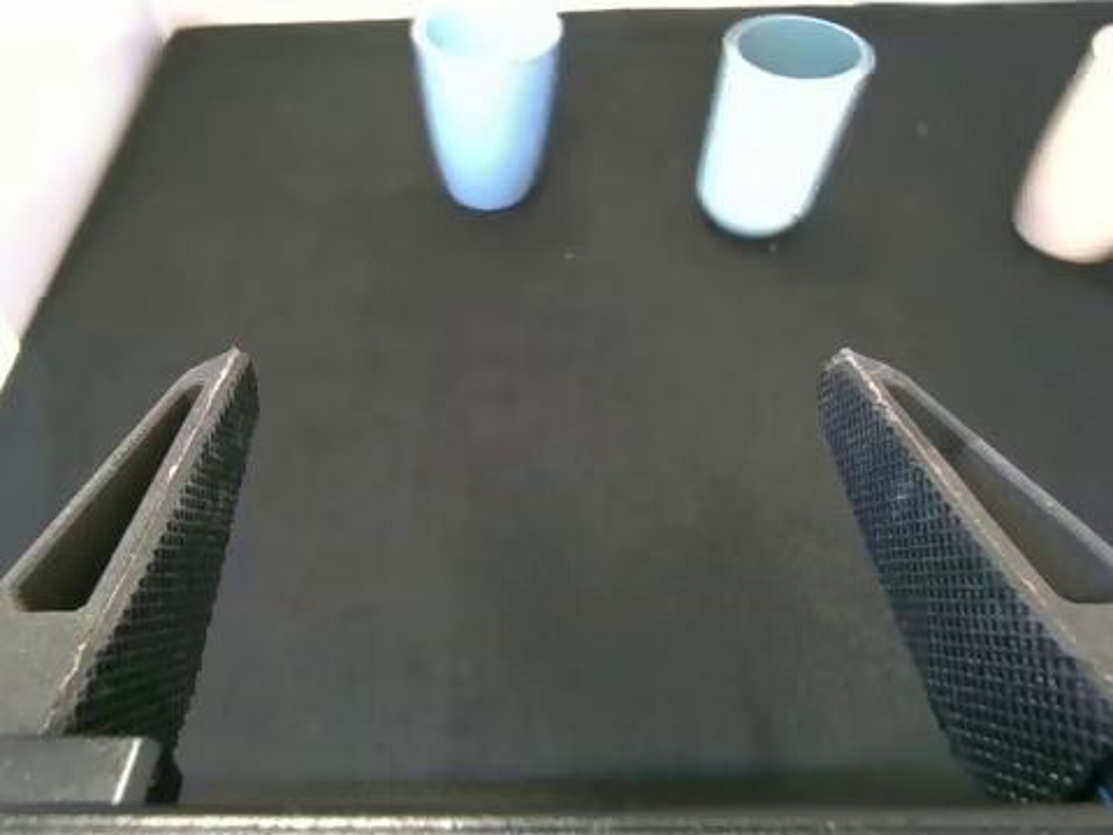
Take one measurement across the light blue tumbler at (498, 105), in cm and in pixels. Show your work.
Real size ~ 7.1 cm
Opposite edges: (426, 108), (553, 103)
Size in pixels = sqrt((553 - 426)**2 + (108 - 103)**2) = 127 px
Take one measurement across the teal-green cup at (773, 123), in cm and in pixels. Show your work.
Real size ~ 7.0 cm
Opposite edges: (712, 96), (832, 150)
Size in pixels = sqrt((832 - 712)**2 + (150 - 96)**2) = 132 px
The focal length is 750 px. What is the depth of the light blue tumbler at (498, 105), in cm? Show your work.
Distance from the camera = focal length * real size / size in pixels = 750 * 7.1 / 127 = 41.9 cm
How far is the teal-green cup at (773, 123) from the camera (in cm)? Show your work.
Distance from the camera = focal length * real size / size in pixels = 750 * 7.0 / 132 = 39.8 cm
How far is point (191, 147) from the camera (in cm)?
54.1
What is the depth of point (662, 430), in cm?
35.7
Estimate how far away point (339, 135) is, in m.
0.539
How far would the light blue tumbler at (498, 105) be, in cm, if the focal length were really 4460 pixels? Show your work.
Distance from the camera = focal length * real size / size in pixels = 4460 * 7.1 / 127 = 249.3 cm
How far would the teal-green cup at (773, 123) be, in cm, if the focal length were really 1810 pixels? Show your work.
Distance from the camera = focal length * real size / size in pixels = 1810 * 7.0 / 132 = 96.0 cm
